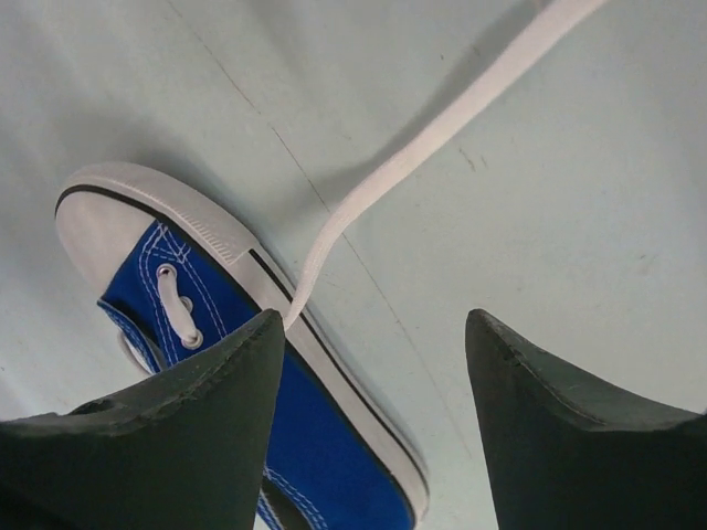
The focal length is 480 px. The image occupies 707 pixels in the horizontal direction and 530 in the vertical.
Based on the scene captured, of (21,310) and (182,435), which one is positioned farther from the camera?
(21,310)

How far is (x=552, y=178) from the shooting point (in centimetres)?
17.1

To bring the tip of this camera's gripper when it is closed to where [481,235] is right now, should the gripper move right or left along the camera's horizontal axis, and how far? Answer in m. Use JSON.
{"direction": "right", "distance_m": 0.046}

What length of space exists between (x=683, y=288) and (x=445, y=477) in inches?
6.02

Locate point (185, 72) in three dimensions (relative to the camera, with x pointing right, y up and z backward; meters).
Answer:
(-0.078, 0.089, -0.223)

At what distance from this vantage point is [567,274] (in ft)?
0.598

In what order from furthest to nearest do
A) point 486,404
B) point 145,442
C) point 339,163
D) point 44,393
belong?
1. point 44,393
2. point 339,163
3. point 486,404
4. point 145,442

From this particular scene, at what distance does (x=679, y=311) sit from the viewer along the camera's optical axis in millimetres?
169

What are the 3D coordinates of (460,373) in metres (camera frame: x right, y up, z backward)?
(0.051, -0.051, -0.222)

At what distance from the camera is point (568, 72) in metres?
0.156

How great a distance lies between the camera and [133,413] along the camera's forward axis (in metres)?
0.076

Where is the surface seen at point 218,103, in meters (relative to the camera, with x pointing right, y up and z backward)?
(-0.062, 0.075, -0.222)

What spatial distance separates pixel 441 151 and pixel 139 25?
0.154 metres

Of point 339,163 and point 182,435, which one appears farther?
point 339,163

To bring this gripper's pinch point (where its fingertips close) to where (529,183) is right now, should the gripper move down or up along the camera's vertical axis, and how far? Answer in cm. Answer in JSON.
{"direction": "up", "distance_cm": 4.9}

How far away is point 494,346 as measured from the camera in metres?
0.113

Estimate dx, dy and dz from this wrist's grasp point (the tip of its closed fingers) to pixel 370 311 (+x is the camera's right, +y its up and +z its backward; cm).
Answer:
(0.2, -0.5, -8.1)

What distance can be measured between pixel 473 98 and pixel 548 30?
0.107 ft

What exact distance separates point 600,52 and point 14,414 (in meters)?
0.542

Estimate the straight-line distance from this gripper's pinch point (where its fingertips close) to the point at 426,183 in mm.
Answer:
71

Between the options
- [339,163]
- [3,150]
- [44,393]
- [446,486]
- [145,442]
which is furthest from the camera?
[44,393]

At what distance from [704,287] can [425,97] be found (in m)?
0.122

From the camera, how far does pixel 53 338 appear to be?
369 mm

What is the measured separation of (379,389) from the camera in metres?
0.247

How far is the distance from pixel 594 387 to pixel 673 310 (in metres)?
0.113

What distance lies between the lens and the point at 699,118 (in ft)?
0.474

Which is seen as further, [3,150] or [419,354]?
[3,150]
